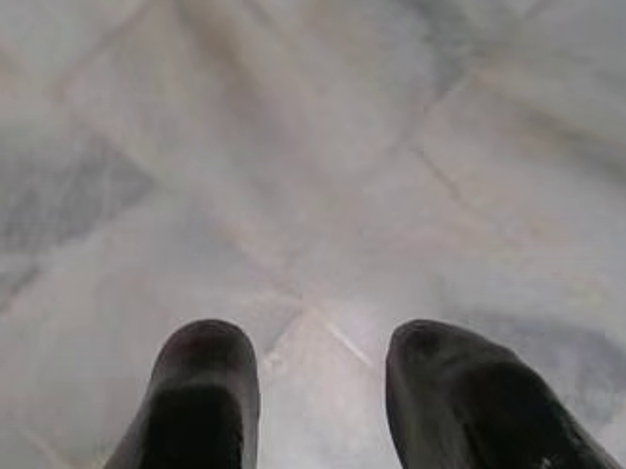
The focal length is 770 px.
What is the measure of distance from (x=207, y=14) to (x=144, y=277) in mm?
279

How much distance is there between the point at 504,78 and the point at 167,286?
41.3 cm

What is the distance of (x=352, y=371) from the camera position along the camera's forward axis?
0.69 m

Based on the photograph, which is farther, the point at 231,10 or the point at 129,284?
the point at 231,10

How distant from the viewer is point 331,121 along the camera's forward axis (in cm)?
76.4

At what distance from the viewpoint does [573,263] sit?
77.5 cm

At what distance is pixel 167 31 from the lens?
76.5 centimetres

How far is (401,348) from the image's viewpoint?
9.5 centimetres

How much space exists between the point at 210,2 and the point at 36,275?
326 millimetres

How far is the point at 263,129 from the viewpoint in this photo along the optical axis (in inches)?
29.41

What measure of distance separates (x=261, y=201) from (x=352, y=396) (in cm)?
19.8

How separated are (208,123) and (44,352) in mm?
264

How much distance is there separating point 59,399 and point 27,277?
0.11 m

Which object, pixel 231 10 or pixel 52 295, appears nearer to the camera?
pixel 52 295

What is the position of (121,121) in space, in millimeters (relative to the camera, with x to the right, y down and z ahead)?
(-181, -106, 724)

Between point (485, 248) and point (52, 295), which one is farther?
point (485, 248)

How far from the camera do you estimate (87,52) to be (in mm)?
742

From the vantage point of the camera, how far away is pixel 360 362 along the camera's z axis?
0.70 meters

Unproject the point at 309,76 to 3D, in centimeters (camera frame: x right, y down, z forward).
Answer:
(-0.5, -15.5, 77.6)

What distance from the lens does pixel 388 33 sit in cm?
81.5

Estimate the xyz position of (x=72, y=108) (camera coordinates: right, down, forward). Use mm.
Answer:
(-227, -119, 720)
